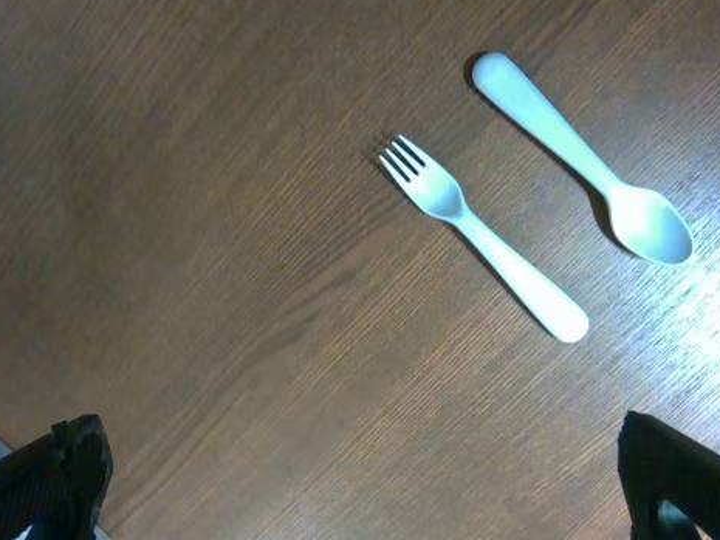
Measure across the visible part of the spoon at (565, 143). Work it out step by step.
True size ≈ 16.1 cm
Edge pixels: (480, 58), (683, 260)
Size in pixels = √((683 - 480)² + (260 - 58)²) = 286 px
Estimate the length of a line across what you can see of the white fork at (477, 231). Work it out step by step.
True size ≈ 15.9 cm
Edge pixels: (388, 147), (584, 332)
Size in pixels = √((584 - 388)² + (332 - 147)²) = 270 px
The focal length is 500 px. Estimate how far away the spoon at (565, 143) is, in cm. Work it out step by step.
Distance = focal length × true size / size in pixels = 500 × 16.1 / 286 = 28.1 cm
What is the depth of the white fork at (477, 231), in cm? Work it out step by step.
Distance = focal length × true size / size in pixels = 500 × 15.9 / 270 = 29.4 cm
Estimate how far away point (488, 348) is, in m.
0.309
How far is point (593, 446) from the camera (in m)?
0.313
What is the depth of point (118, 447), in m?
0.340
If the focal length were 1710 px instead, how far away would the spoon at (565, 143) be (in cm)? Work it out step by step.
Distance = focal length × true size / size in pixels = 1710 × 16.1 / 286 = 96.3 cm
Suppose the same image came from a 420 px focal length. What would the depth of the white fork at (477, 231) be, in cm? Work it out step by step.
Distance = focal length × true size / size in pixels = 420 × 15.9 / 270 = 24.7 cm
